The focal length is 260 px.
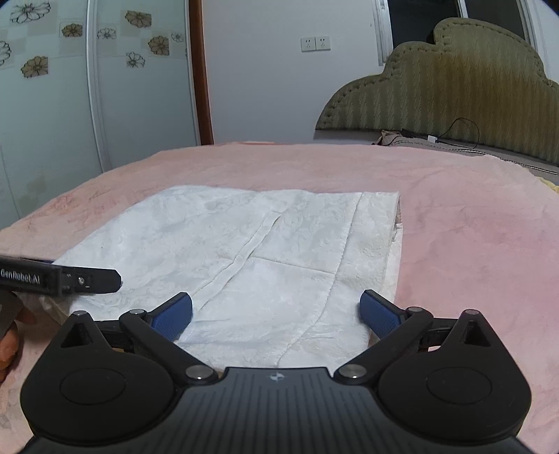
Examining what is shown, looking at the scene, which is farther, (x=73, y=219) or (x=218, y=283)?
(x=73, y=219)

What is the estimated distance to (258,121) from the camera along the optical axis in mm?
1565

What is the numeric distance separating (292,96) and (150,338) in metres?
1.602

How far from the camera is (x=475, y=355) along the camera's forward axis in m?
0.052

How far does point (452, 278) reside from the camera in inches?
7.48

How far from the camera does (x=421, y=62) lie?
3.371ft

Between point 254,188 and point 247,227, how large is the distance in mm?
221

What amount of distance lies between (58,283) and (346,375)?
18.3 cm

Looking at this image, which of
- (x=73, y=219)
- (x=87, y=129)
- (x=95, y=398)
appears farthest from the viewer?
(x=87, y=129)

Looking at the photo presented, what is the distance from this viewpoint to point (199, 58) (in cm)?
143.0

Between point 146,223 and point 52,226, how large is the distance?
316 millimetres

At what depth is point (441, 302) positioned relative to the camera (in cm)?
16.7

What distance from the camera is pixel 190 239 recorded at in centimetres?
23.2

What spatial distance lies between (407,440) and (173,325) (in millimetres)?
104

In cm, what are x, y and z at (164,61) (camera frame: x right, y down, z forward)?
(-68.0, -104.2, 121.2)

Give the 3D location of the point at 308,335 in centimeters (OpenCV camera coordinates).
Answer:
(1.5, 4.9, 11.9)

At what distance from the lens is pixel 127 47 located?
929 millimetres

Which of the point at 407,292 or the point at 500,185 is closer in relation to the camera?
the point at 407,292

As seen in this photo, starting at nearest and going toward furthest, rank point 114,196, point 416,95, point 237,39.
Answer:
point 114,196 < point 416,95 < point 237,39

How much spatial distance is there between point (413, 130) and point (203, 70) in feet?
4.562

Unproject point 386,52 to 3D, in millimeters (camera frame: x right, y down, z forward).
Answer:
(612, -1025, 1114)

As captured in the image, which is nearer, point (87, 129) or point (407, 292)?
point (407, 292)

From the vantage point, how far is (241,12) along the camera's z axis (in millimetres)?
1232
